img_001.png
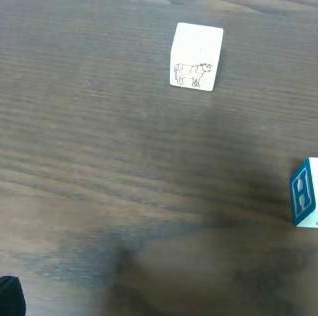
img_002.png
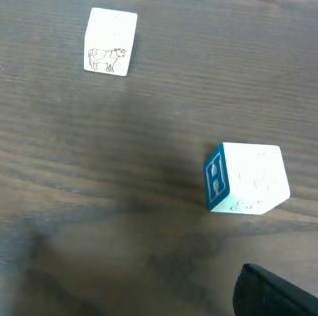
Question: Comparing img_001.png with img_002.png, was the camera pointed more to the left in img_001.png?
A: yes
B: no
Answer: A

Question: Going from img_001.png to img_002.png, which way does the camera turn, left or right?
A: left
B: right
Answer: B

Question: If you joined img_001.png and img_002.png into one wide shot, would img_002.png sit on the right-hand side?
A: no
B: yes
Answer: B

